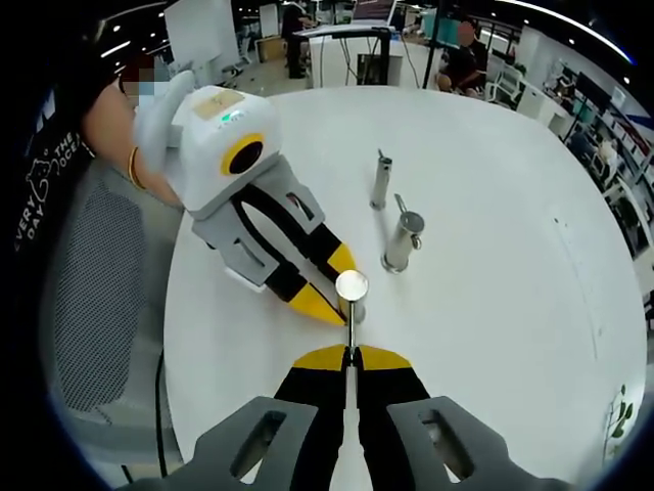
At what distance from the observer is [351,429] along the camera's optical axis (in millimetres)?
131

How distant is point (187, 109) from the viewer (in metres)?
0.07

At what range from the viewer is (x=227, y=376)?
151mm

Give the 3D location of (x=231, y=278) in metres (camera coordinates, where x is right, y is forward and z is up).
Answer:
(-0.110, 0.198, -0.029)

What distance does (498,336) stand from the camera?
6.36 inches

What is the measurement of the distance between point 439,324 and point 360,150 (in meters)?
0.25

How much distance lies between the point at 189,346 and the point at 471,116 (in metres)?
0.68

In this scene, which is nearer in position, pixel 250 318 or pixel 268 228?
pixel 250 318

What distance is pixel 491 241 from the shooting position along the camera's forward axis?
8.40 inches

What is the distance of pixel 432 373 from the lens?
0.15 m

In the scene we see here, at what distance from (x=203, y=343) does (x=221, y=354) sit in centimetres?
2.3

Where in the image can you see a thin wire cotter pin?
(352,324)

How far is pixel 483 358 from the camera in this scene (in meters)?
0.15

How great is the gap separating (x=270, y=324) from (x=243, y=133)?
15.4 centimetres

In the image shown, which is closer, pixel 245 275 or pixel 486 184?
pixel 245 275

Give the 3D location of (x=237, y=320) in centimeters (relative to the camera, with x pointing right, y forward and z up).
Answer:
(-9.5, 17.7, -6.5)

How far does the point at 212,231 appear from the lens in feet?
0.40

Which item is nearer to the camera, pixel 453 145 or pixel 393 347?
pixel 393 347
